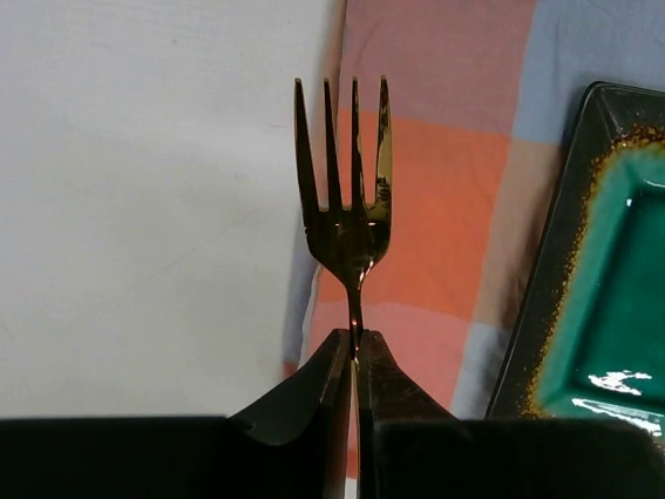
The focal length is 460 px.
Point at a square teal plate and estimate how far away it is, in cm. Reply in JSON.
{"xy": [629, 335], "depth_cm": 25.6}
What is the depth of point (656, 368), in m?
0.261
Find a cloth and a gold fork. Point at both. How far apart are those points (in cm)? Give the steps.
Cloth: at (488, 75), depth ≈ 22.0 cm
Gold fork: at (347, 235), depth ≈ 13.0 cm
Gap across the image ≈ 10.8 cm
Depth gap = 22.0 − 13.0 = 9.0 cm
Straight-line distance = √(gap across the image² + depth gap²) = √(10.8² + 9.0²) = 14.1 cm
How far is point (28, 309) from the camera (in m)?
0.303
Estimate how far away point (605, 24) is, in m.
0.207
